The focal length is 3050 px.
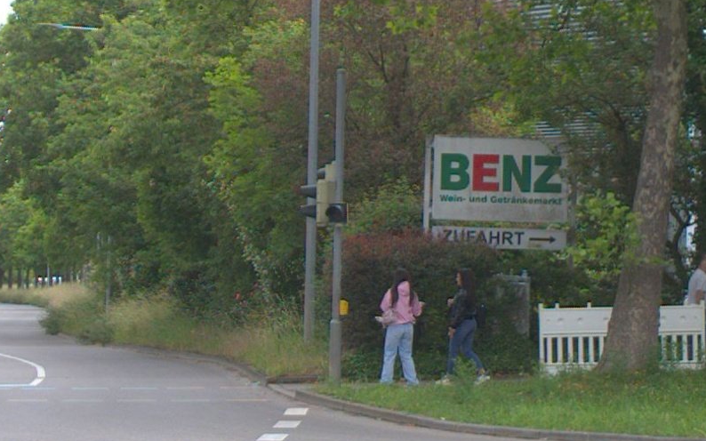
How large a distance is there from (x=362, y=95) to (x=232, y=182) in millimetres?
7236

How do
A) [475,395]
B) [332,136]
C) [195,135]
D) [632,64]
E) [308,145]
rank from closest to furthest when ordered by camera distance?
[475,395] < [632,64] < [332,136] < [308,145] < [195,135]

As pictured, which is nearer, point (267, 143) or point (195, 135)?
point (267, 143)

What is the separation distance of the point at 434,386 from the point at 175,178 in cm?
2612

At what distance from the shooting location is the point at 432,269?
41.0 metres

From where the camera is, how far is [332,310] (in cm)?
4782

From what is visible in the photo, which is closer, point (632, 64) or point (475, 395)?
point (475, 395)

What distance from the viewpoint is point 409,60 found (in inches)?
1962

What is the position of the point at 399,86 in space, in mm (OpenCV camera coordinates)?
(765, -2183, 50189)

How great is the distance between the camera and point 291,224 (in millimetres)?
53259

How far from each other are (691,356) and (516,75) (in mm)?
7581

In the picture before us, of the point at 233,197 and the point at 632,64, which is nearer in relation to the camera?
the point at 632,64

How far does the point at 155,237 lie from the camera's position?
258 ft

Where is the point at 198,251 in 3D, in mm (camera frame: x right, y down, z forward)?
(-3519, 699, 69478)

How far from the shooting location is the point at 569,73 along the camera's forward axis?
39766 mm

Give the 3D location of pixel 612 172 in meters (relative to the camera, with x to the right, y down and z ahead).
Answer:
(3.74, -0.69, 44.32)

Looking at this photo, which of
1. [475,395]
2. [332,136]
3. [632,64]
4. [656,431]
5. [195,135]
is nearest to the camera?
[656,431]

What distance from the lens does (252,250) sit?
60231mm

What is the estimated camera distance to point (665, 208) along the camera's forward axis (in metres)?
36.8

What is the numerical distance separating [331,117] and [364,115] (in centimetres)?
79

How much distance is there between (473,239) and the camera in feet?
146

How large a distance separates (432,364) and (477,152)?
543 centimetres

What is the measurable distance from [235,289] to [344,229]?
2009 cm
